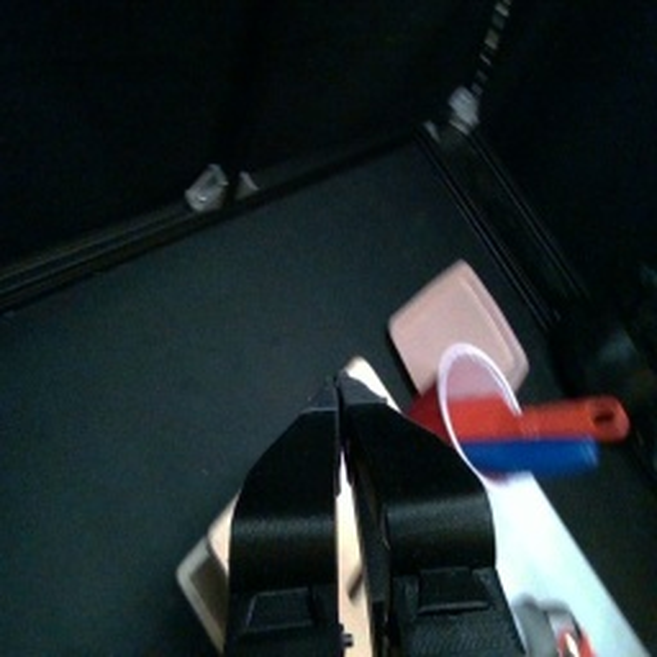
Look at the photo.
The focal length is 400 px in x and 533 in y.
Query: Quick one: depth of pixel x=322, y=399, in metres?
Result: 0.12 metres
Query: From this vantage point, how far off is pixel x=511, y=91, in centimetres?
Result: 67 centimetres
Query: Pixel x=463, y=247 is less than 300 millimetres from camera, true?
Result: No
